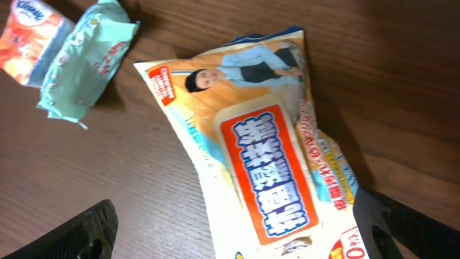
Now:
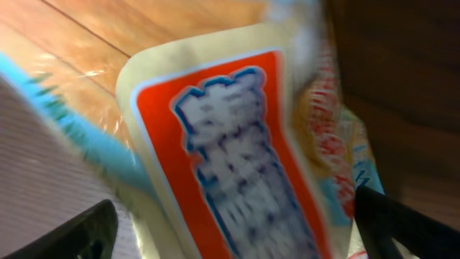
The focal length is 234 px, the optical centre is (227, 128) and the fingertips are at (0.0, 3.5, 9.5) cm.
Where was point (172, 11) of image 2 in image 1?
[232, 95]
